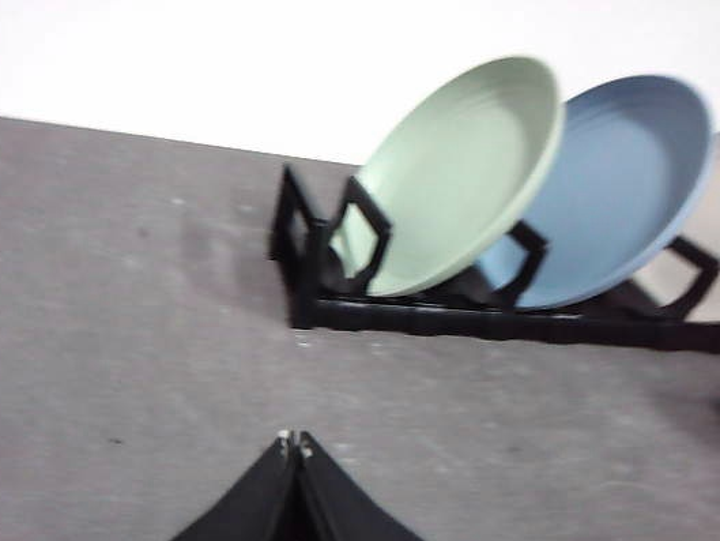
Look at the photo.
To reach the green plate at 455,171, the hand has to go right.
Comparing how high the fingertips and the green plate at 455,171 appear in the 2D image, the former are lower.
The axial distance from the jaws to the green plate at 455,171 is 0.375 m.
